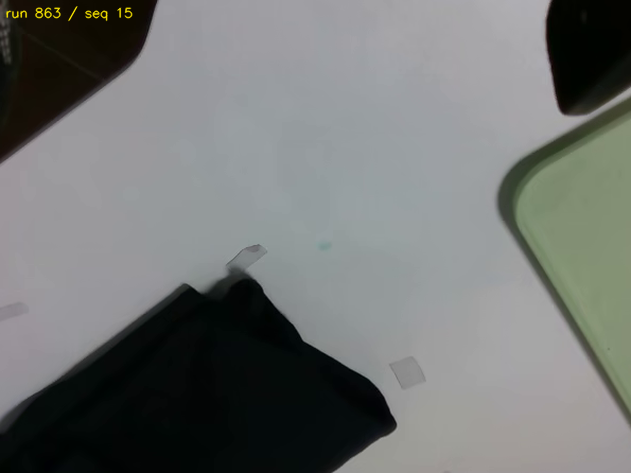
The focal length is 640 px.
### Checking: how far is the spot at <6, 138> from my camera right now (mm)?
approx. 378 mm

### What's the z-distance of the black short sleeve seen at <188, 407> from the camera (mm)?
approx. 450 mm

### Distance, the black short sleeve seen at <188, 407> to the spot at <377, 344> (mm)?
approx. 140 mm

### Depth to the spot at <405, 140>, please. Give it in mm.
approx. 388 mm

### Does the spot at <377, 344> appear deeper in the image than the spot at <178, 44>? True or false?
true

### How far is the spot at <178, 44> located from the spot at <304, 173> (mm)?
approx. 104 mm

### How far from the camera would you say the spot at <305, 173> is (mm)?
approx. 396 mm

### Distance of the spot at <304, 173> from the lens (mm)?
approx. 396 mm

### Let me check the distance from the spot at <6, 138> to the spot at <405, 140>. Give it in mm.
approx. 233 mm

